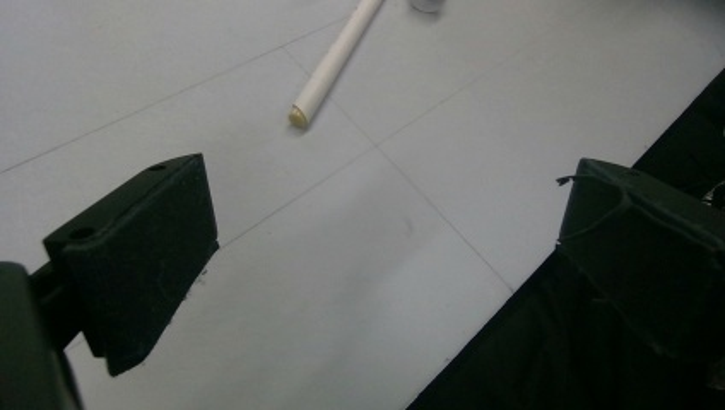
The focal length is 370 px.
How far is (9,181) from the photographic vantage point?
17.2 cm

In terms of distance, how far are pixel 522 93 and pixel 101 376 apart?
0.901 feet

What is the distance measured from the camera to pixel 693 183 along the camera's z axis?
0.241 metres

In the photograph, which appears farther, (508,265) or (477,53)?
(477,53)

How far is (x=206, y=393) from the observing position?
14.7 centimetres

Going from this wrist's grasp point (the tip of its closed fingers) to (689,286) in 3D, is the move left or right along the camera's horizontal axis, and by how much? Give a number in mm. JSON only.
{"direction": "right", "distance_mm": 48}

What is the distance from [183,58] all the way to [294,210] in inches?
4.68

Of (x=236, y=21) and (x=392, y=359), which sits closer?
(x=392, y=359)

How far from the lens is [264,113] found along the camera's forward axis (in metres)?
0.210

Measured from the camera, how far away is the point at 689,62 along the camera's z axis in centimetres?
29.4

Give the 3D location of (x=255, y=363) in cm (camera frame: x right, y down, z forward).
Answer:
(-4.5, 6.6, 15.5)

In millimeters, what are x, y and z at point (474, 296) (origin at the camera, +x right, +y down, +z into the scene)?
(55, 45, 183)

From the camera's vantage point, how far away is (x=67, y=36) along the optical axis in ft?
0.697

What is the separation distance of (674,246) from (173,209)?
3.60 inches

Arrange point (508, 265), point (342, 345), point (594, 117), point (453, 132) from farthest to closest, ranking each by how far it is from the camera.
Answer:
point (594, 117), point (453, 132), point (508, 265), point (342, 345)

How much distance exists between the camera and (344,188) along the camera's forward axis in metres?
0.197

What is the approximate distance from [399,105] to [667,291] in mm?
184

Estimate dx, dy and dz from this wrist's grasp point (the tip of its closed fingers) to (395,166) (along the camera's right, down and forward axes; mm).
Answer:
(14, -17, 100)

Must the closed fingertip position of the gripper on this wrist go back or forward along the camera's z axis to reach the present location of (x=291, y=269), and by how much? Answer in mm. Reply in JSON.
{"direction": "forward", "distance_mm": 66}

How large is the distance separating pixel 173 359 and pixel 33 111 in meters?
0.149

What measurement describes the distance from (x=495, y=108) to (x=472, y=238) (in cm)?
9.4

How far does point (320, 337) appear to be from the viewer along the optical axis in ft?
0.537

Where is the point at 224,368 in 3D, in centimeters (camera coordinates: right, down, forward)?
(-5.7, 6.7, 15.3)

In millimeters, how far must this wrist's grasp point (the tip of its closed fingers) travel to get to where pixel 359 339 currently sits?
87

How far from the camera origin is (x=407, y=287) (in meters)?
0.180

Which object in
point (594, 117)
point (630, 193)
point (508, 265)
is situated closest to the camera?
point (630, 193)

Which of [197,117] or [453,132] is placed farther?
[453,132]
